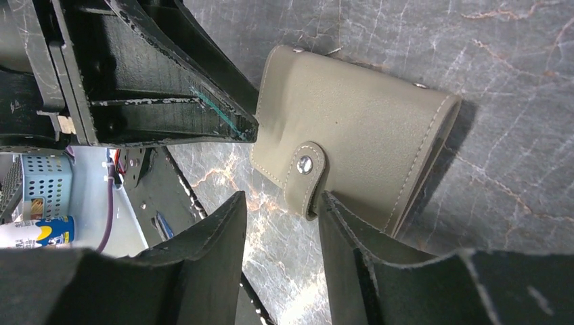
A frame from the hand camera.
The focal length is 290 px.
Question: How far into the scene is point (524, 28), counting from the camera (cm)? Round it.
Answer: Around 10 centimeters.

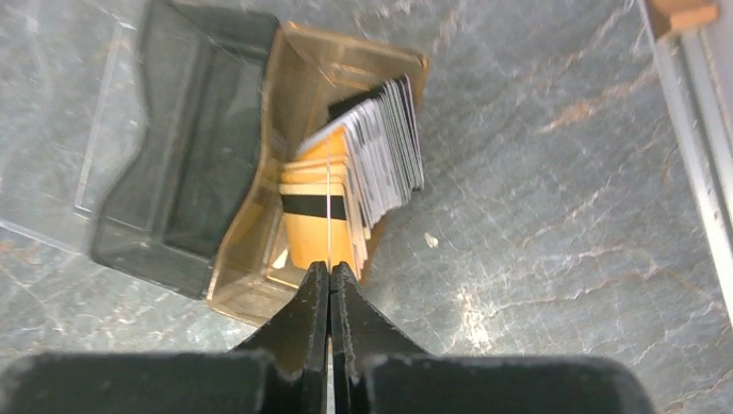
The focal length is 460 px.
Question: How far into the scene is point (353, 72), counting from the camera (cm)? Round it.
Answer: Around 30 centimeters.

